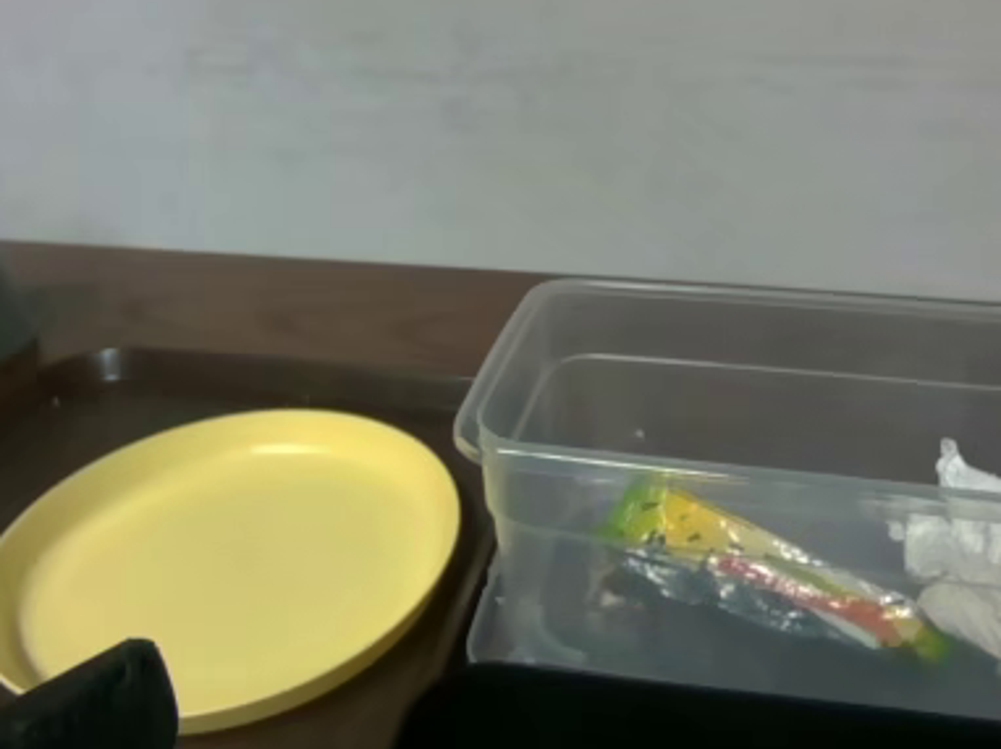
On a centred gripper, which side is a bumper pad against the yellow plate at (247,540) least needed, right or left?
right

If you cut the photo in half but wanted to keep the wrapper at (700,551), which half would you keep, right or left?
right

